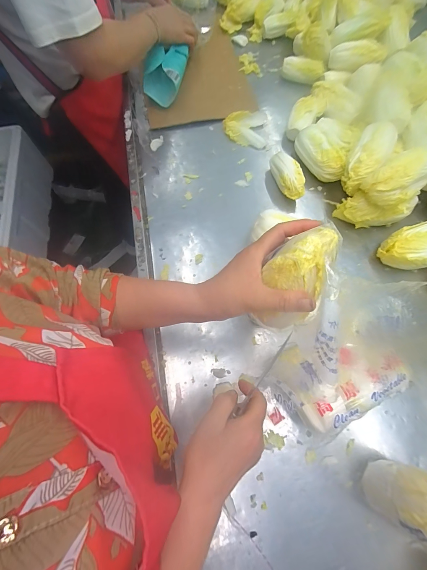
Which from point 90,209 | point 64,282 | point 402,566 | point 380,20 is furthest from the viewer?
point 90,209

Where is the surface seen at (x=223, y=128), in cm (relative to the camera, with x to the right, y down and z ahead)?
(2.5, -37.4, 64.1)

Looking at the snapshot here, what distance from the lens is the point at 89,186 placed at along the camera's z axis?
1453 mm

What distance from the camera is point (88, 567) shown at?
161 millimetres

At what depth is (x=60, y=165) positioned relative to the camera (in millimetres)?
1344

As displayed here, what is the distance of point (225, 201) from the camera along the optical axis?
58.4 centimetres

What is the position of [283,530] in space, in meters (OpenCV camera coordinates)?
(0.101, 0.354, 0.387)

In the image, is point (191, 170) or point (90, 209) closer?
point (191, 170)

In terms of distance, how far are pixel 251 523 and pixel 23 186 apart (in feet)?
4.463

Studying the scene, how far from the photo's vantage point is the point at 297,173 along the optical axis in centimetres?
54.7

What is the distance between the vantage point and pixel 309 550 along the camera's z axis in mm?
380

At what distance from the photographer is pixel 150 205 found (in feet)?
1.887

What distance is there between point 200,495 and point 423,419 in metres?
0.406

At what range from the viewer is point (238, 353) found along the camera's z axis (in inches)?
18.79

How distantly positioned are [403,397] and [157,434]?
0.412 meters

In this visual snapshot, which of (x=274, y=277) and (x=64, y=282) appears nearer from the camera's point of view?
(x=274, y=277)

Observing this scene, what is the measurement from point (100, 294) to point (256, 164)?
0.485 m

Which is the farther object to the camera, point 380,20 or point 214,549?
point 380,20

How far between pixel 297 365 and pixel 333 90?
627 millimetres

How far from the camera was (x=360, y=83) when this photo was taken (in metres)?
0.621

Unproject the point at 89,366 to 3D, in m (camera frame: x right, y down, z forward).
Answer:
(-0.099, 0.065, 0.214)

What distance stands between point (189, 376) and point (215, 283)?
239mm

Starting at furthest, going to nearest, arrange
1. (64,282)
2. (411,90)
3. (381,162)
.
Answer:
(411,90) > (381,162) > (64,282)
